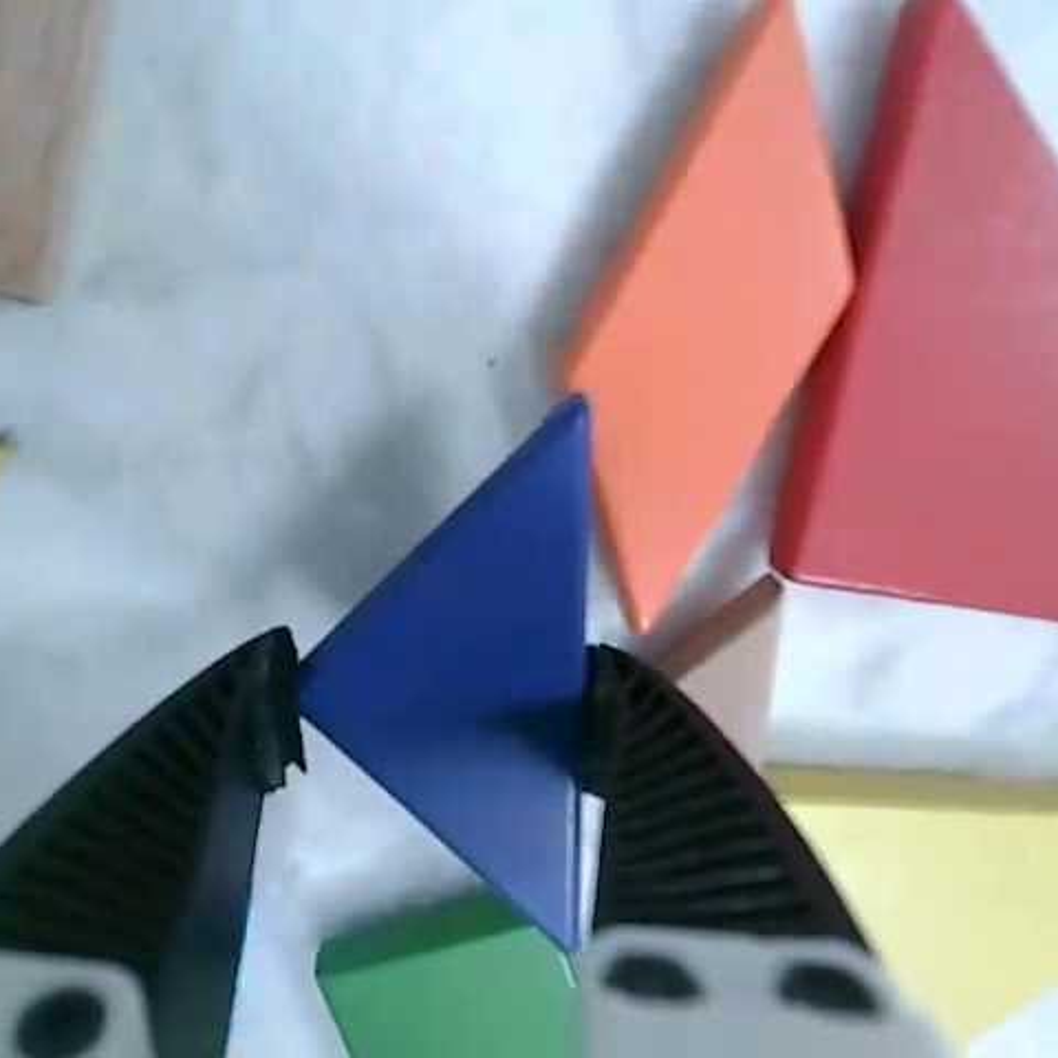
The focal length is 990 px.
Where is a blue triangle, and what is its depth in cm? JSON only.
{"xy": [470, 664], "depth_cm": 11.1}
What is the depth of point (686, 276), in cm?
11.2
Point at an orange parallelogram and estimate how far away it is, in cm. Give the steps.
Pixel: (713, 309)
Edge pixels: (615, 259), (807, 368)
Apparent span = √((807 - 615)² + (368 - 259)²) = 221 px
True span ≈ 2.6 cm
Depth = focal length · true span / apparent span = 990 · 2.6 / 221 = 11.6 cm
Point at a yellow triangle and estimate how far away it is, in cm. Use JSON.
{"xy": [922, 884], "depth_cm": 12.9}
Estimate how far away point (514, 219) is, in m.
0.113
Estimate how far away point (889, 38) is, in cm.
10.7
